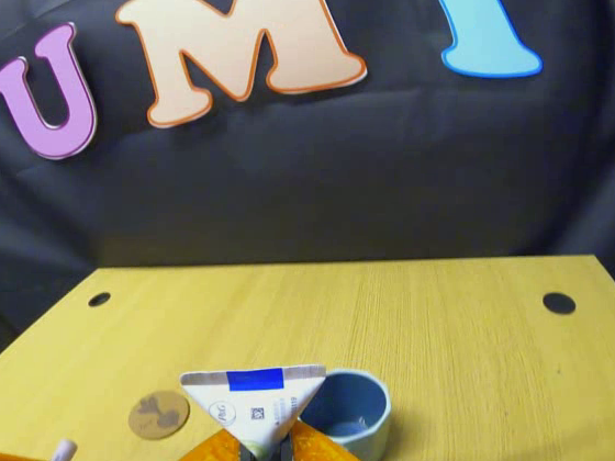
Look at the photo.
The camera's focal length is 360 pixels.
Relative to the camera, point (123, 441) sits at a depth of 30.4 cm.
The depth of point (110, 197) is 64.6 cm.
When point (343, 324) and point (487, 233) are compared by camera distance, the farther is point (487, 233).
The camera sees point (535, 148) at a depth of 49.1 cm.
Taking depth into account, point (123, 441) and point (487, 233) are 67.1 cm apart.
Relative to the camera, point (298, 290) sits at a depth of 58.6 cm.
Point (298, 290) lies at a distance from point (356, 231) of about 15.8 cm.
